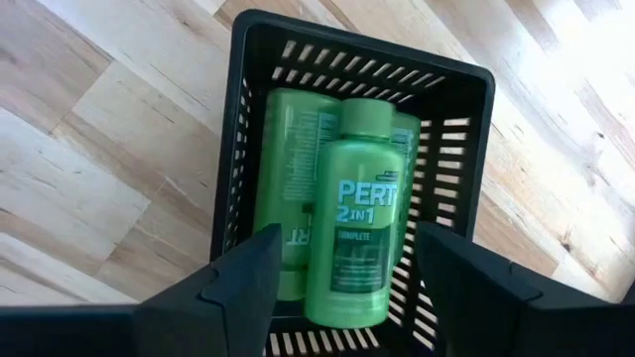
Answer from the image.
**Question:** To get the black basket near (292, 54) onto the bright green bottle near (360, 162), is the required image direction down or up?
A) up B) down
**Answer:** B)

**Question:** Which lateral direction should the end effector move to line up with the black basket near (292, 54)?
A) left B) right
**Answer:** A)

